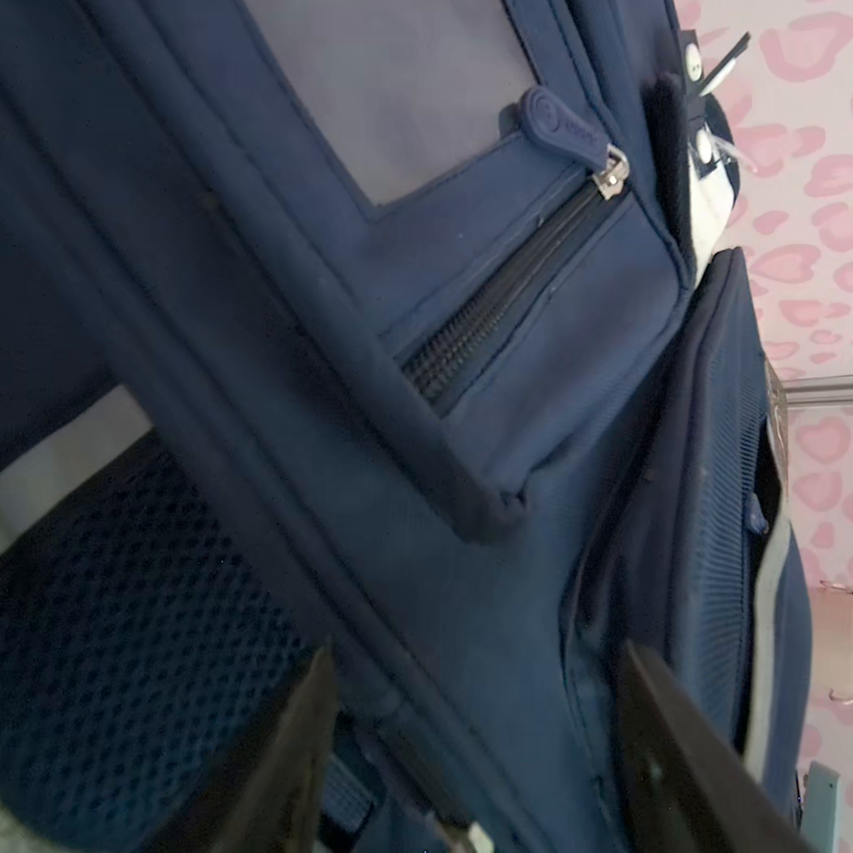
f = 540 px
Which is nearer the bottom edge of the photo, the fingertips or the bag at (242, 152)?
The fingertips.
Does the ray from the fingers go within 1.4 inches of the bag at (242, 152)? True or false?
False.
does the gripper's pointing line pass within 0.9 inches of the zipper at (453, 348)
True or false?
False.
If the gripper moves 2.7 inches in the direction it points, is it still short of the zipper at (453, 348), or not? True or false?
False.
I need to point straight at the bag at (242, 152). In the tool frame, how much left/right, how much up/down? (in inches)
1 left, 3 up
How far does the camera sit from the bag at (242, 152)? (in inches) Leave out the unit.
3
